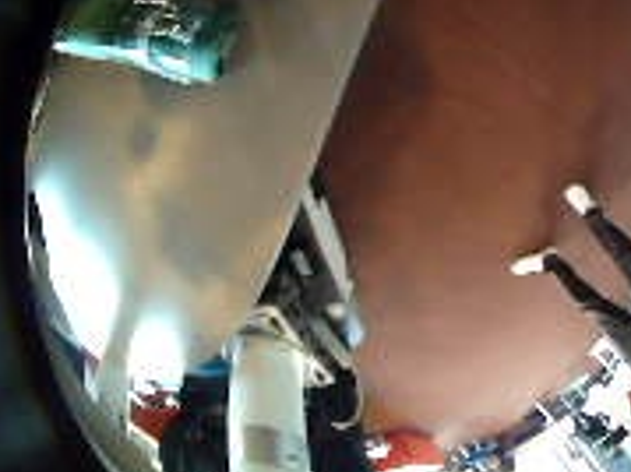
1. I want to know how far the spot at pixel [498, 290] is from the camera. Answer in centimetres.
128.7 centimetres.
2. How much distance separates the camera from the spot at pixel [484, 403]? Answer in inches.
94.3 inches.
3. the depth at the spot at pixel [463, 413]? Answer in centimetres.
252.8 centimetres.
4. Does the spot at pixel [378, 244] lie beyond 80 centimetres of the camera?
Yes.
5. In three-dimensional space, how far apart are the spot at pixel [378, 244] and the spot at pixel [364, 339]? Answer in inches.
27.2 inches.
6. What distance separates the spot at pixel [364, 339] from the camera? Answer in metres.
1.565 metres.
